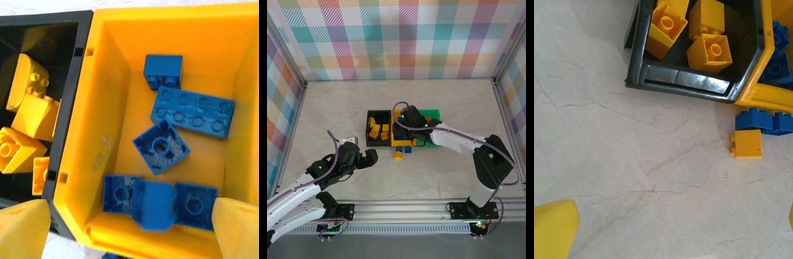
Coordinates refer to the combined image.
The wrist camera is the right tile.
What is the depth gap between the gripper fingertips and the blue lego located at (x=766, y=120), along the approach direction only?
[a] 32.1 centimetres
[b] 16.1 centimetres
b

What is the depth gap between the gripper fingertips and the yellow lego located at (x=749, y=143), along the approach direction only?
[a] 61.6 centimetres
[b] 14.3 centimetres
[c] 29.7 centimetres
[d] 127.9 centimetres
b

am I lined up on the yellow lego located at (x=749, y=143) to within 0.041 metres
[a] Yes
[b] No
b

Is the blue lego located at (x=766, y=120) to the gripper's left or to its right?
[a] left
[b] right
b

